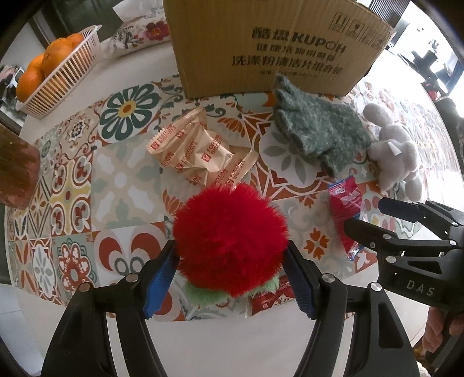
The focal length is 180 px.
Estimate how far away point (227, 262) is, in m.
0.086
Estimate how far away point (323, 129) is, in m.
0.145
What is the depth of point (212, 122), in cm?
17.8
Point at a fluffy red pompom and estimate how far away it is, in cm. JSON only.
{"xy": [231, 237], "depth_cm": 8.6}
